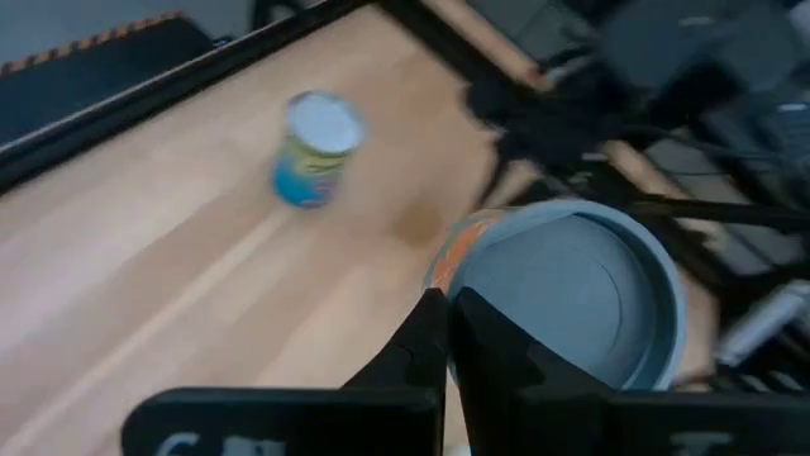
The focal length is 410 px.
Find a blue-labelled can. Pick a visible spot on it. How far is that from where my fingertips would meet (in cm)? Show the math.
Where the fingertips would meet: at (446, 304), depth ≈ 11.0 cm
Blue-labelled can: at (324, 134), depth ≈ 34.4 cm
Ahead = object depth − fingertip depth = 34.4 − 11.0 = 23.4 cm
Right of the fingertips ≈ -8.1 cm
Down from the fingertips ≈ -10.1 cm
Total distance = √(ahead² + right² + down²) = √(23.4² + (-8.1)² + (-10.1)²) = 26.7 cm
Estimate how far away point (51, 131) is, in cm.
32.7
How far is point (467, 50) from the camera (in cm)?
63.8
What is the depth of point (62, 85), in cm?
118.8
